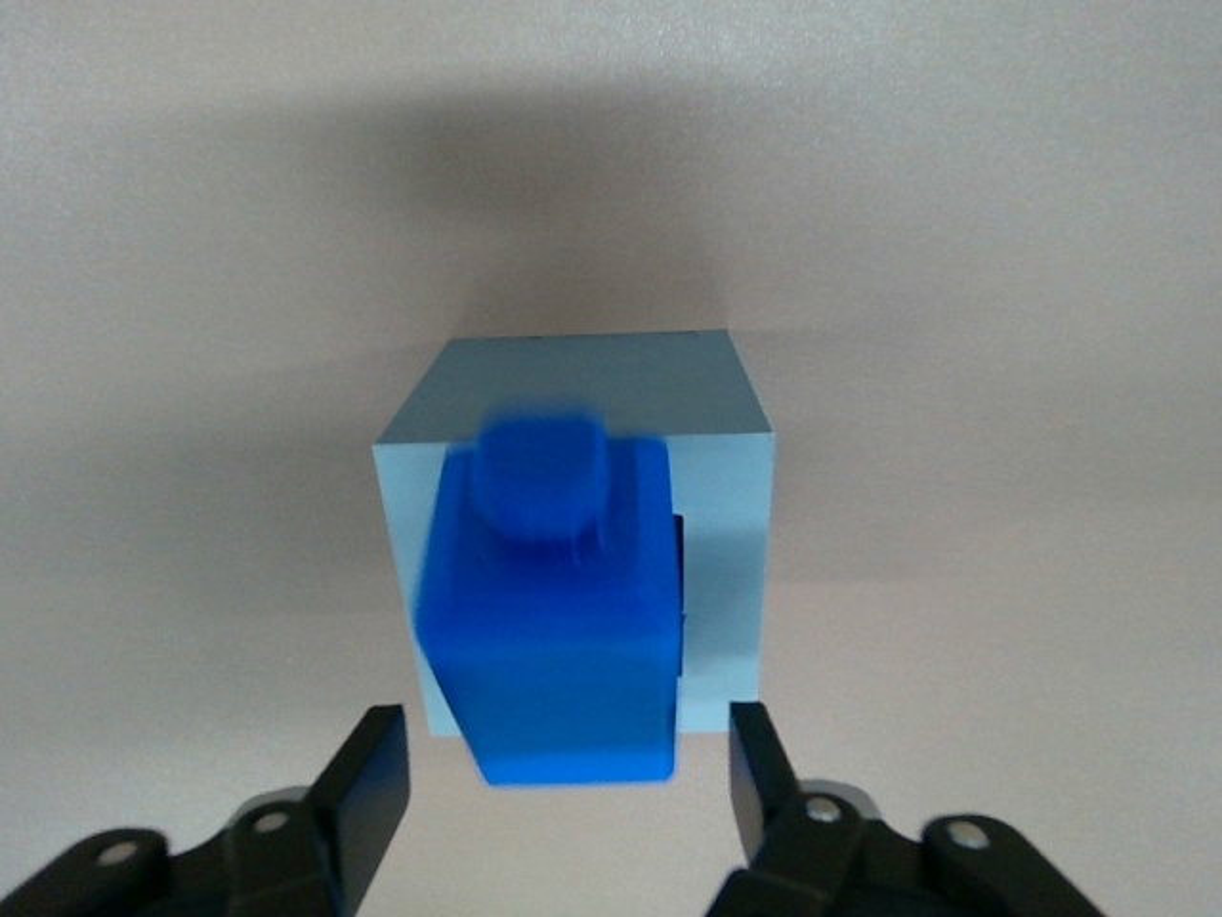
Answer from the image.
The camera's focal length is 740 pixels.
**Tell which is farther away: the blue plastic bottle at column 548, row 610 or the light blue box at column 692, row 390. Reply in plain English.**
The light blue box is the farther one.

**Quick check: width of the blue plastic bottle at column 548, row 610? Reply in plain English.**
Somewhere near 4.6cm.

